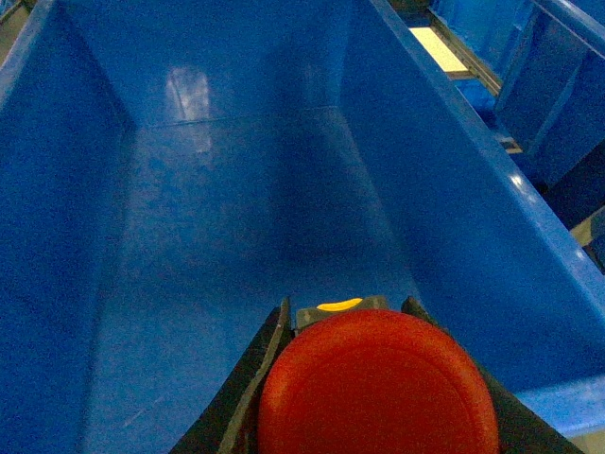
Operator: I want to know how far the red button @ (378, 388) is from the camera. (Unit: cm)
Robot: ~6.2 cm.
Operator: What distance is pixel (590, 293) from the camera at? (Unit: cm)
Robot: ~19.1 cm.
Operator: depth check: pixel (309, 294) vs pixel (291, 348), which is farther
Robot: Pixel (309, 294).
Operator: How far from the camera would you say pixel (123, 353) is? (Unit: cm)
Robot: ~33.7 cm.
